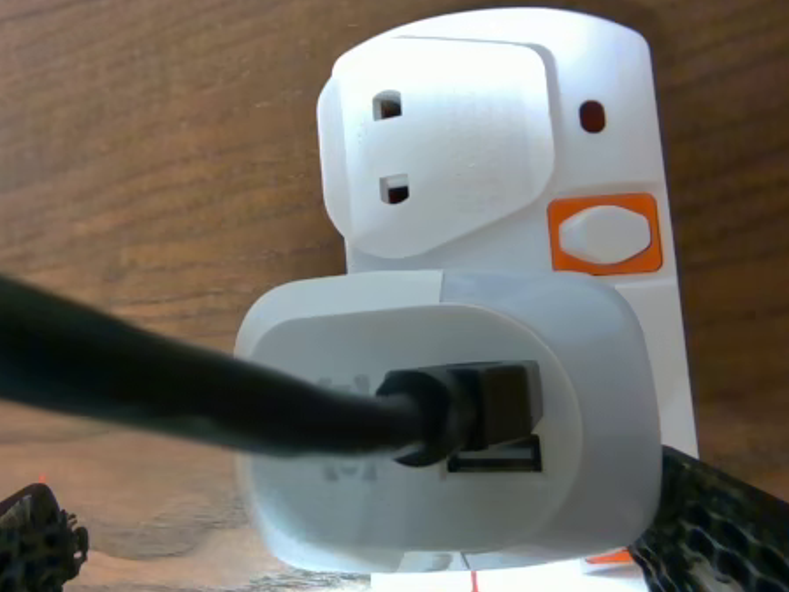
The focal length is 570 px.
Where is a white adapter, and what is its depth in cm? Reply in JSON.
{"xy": [496, 176], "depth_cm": 11.1}
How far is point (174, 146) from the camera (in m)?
0.171
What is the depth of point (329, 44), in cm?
15.6
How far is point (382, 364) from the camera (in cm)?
8.8
